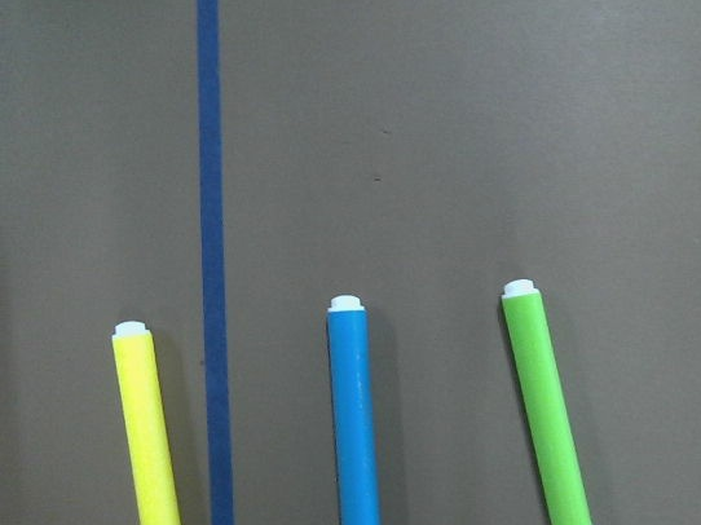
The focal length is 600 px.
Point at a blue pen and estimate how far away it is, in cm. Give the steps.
Location: (345, 313)
Opposite edges: (336, 448), (373, 446)
Size in the image = √((373 - 336)² + (448 - 446)²) = 37 px
Actual size ≈ 1.5 cm
Depth = focal length · actual size / size in the image = 600 · 1.5 / 37 = 24.3 cm
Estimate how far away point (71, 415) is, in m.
0.260
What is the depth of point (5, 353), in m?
0.265
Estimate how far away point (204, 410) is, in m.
0.256
